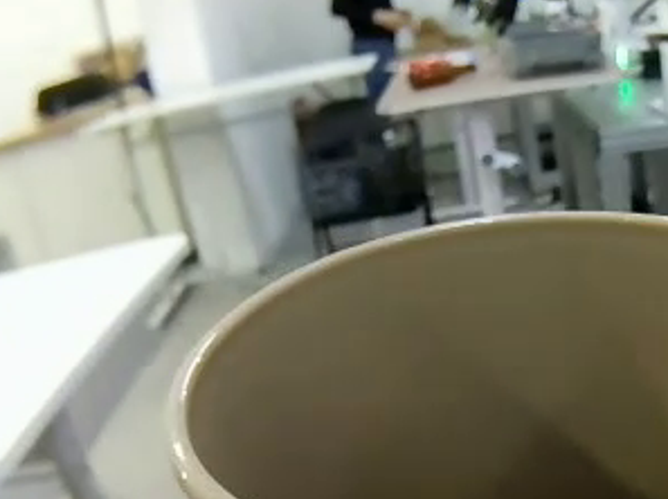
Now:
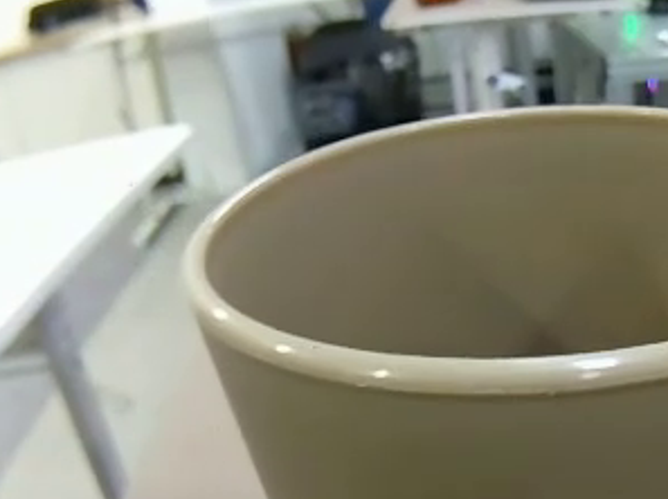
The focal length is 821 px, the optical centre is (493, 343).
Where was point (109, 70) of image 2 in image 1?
[118, 155]
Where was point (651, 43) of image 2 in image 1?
[643, 111]
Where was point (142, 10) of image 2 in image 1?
[148, 93]
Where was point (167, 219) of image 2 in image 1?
[183, 299]
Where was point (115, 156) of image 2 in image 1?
[113, 268]
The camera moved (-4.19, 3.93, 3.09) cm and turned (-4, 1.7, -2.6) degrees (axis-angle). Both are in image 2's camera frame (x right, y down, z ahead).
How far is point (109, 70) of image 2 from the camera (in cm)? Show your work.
Same point in image 1: (118, 155)
Lens distortion: too large to triangulate
Depth ≈ 329.4 cm
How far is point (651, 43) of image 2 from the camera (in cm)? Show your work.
Same point in image 1: (643, 111)
Lens distortion: too large to triangulate
Depth ≈ 202.2 cm
